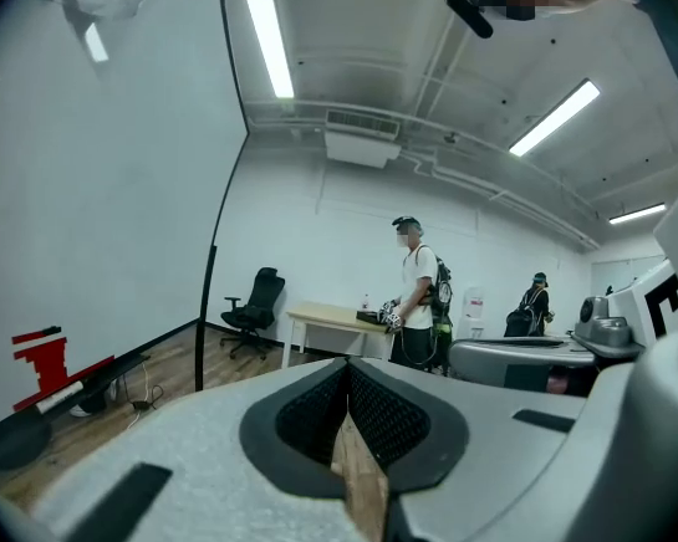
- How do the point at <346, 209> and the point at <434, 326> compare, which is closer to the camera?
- the point at <434, 326>
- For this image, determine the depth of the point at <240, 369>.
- 1.91 meters
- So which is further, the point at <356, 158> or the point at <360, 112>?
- the point at <356, 158>
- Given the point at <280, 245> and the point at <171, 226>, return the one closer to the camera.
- the point at <171, 226>
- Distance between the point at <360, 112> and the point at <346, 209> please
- 1.44 meters
